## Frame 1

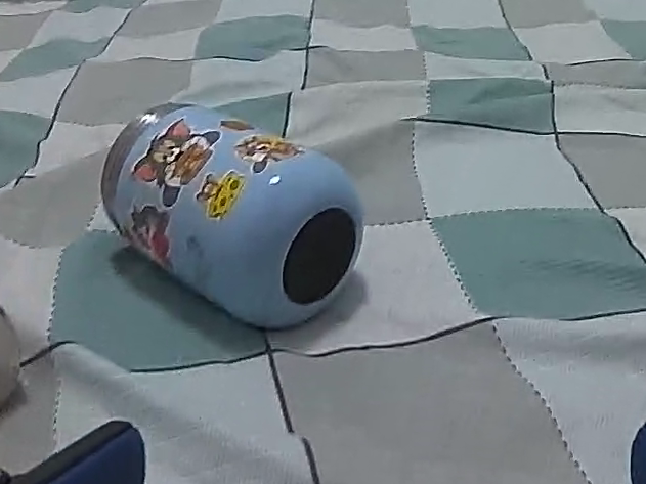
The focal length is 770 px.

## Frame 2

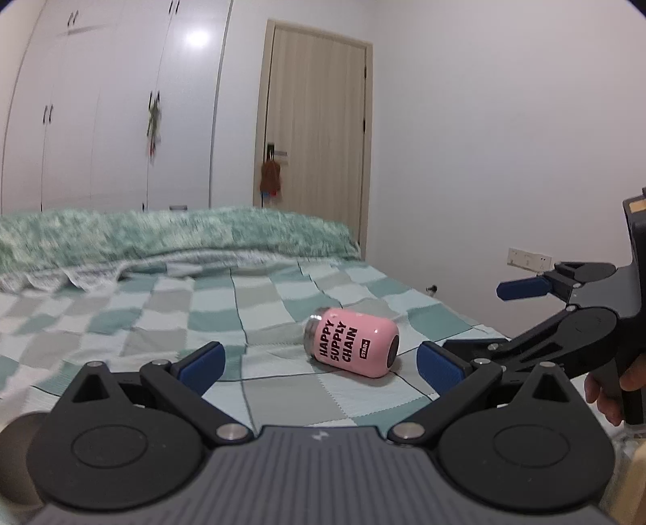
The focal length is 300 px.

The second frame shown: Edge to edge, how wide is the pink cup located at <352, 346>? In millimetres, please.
77
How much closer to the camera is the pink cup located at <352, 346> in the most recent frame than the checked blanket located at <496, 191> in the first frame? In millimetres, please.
84
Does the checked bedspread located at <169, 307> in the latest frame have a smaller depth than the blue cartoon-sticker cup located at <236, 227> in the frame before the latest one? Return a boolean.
False
